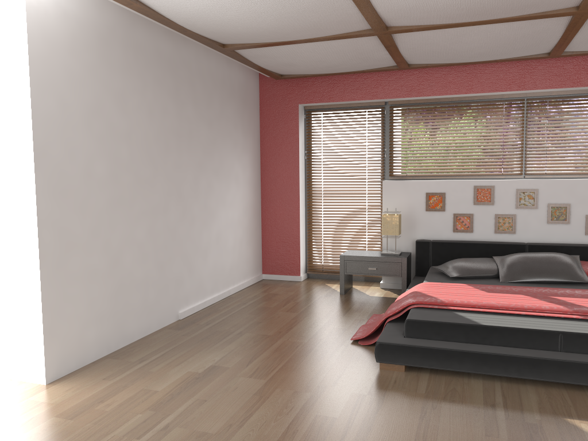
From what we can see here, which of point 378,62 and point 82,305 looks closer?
point 82,305

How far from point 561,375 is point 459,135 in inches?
127

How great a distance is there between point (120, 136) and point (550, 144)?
4.28m

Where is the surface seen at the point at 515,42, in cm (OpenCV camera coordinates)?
(182, -146, 418)

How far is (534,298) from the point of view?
3670 millimetres

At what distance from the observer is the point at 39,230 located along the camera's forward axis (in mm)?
3044

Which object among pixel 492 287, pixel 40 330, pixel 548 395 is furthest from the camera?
pixel 492 287

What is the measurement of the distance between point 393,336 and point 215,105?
2.94 m

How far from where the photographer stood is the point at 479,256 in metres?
5.17

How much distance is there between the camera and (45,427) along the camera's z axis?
2.58 meters

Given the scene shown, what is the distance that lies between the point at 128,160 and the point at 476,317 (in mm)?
2720

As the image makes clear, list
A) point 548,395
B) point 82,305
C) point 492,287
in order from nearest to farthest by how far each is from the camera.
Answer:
point 548,395, point 82,305, point 492,287

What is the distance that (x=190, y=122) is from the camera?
15.3 feet

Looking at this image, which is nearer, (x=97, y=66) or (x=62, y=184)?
(x=62, y=184)

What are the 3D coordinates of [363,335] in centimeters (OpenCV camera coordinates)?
(52, 87, 384)

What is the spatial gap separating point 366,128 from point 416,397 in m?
3.72

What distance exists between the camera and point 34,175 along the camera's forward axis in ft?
9.86

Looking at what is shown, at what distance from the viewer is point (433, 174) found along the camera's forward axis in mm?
5701

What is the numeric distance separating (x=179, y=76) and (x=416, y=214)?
112 inches

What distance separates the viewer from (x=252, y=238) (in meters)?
6.02

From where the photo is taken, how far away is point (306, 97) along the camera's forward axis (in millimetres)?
5929

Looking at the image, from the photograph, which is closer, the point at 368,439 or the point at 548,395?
the point at 368,439

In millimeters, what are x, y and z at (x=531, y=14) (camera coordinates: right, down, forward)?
(1670, -1452, 3582)
